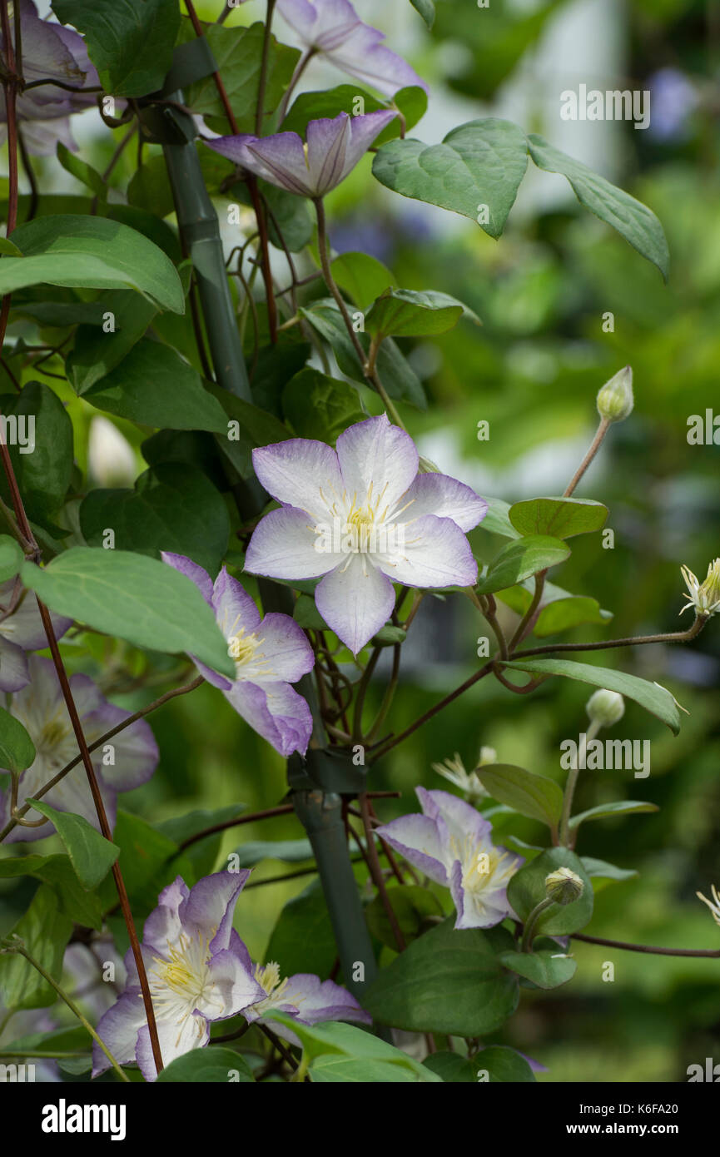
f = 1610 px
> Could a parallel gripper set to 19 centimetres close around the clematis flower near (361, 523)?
yes
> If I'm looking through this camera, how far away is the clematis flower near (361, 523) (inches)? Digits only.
29.7
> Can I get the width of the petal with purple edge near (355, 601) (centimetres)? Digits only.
3.6
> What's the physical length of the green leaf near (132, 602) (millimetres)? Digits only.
82
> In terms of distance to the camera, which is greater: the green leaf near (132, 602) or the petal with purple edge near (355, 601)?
petal with purple edge
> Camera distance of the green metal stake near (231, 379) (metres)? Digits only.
0.820
